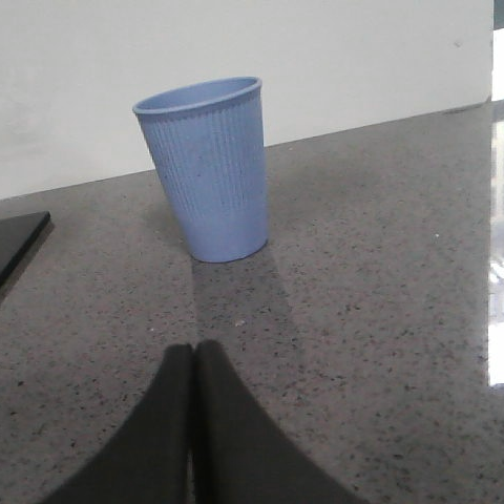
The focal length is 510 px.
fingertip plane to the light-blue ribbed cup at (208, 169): 19.7 centimetres
